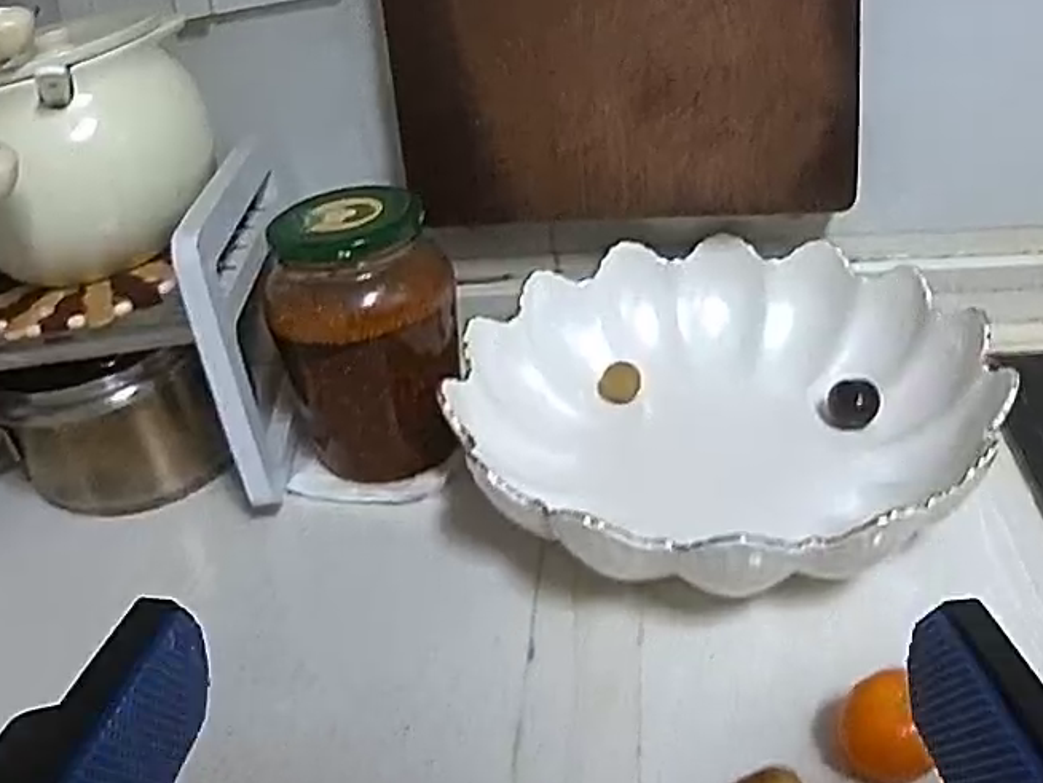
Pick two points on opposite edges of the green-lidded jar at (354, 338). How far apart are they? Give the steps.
Actual size ≈ 9.5 cm
Edge pixels: (282, 363), (455, 305)
Size in pixels = √((455 - 282)² + (363 - 305)²) = 182 px
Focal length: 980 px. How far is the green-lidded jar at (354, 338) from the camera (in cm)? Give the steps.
Distance from the camera = focal length × actual size / size in pixels = 980 × 9.5 / 182 = 51.2 cm
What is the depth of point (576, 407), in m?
0.560
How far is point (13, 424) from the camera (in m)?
0.481
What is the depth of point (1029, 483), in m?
0.474
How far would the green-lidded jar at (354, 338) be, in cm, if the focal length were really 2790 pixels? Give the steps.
Distance from the camera = focal length × actual size / size in pixels = 2790 × 9.5 / 182 = 145.6 cm
